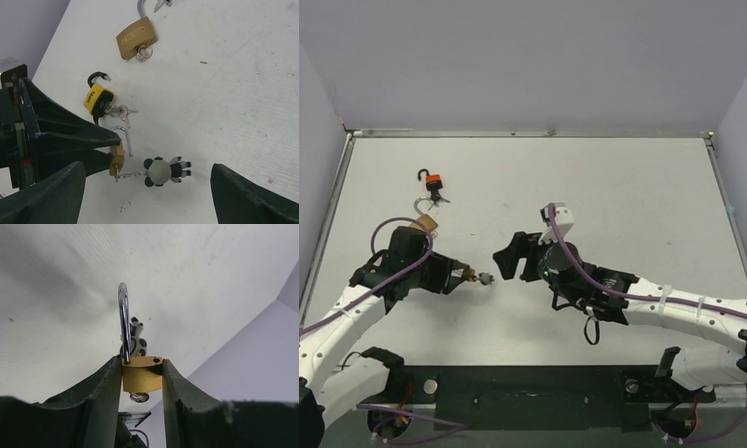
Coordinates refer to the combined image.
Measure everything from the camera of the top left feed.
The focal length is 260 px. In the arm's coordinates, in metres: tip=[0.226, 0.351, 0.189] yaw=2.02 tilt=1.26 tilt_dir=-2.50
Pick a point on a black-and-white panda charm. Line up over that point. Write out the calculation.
Black-and-white panda charm: at (162, 170)
Going straight down, the gripper lands at: (231, 198)
Gap right in the image ~ -0.053 m
Gap up in the image ~ 0.026 m
Image right, in the arm's axes = (cos(yaw), sin(yaw)) = (cos(2.02), sin(2.02)) = (-0.434, 0.901)
Image up, in the arm's axes = (-sin(yaw), cos(yaw)) = (-0.901, -0.434)
Move = gap right * image right + gap up * image up = -0.053 * (-0.434, 0.901) + 0.026 * (-0.901, -0.434) = (0.000, -0.059) m
Goal = tip + move = (0.226, 0.351) + (0.000, -0.059) = (0.226, 0.292) m
Length of the move = sqrt(0.000**2 + (-0.059)**2) = 0.059 m
Lined up already (within 0.02 m)? 0.059 >= 0.02, so no
